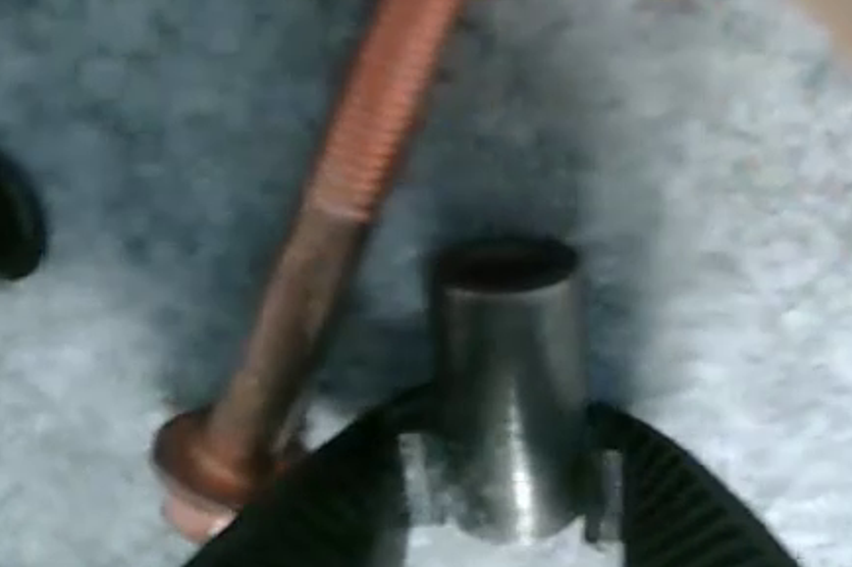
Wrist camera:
<question>Determine the physical width of the short dark metal sleeve at <511, 352>. (in millimeters)</question>
<answer>18</answer>
<question>How far are the short dark metal sleeve at <511, 352> and the long copper-coloured bolt at <328, 226> from each other (millimeters)?</question>
<answer>26</answer>
<question>If you measured the short dark metal sleeve at <511, 352> with a tape, what would you get along its longest side (millimeters)?</question>
<answer>36</answer>
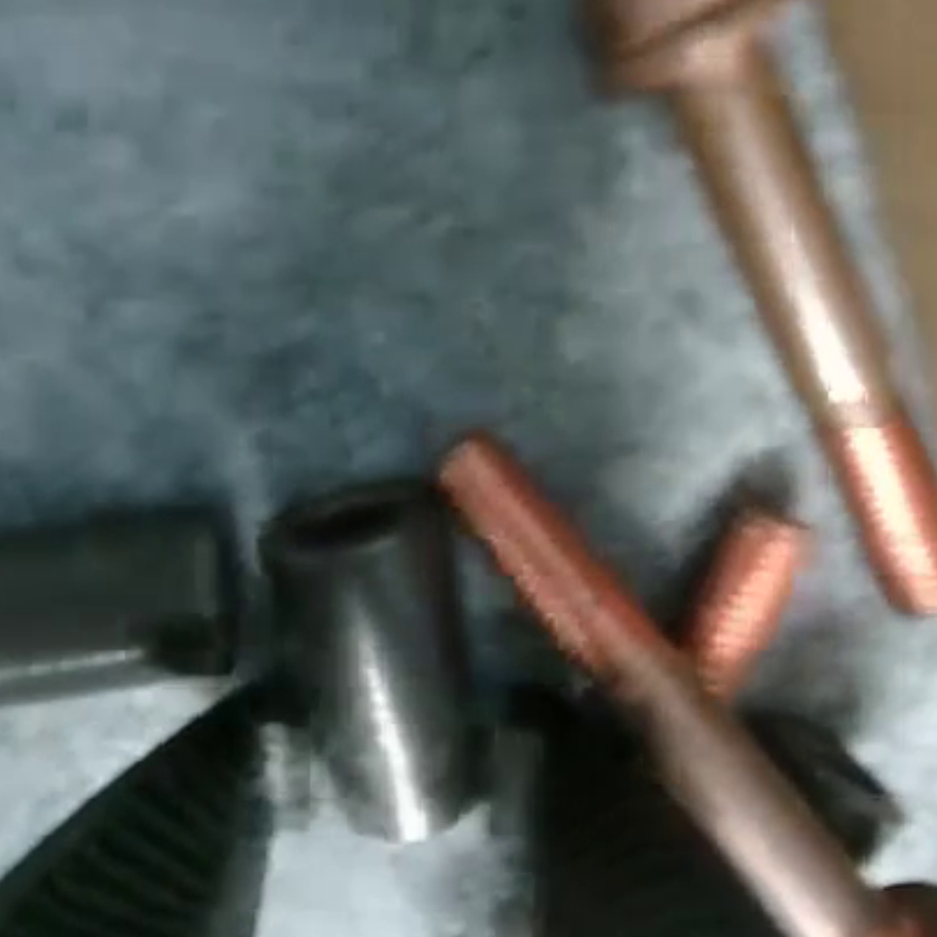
<question>Determine the physical width of the sleeve at <366, 642>. (in millimeters)</question>
<answer>16</answer>
<question>If you measured the sleeve at <366, 642> with a tape, what would you get along its longest side (millimeters)?</question>
<answer>35</answer>
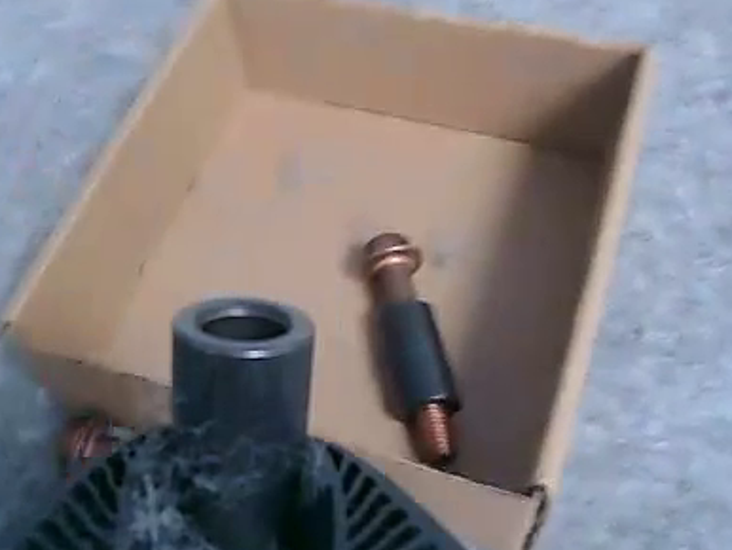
<question>Determine the physical width of the dark sleeve at <245, 351>. (in millimeters)</question>
<answer>18</answer>
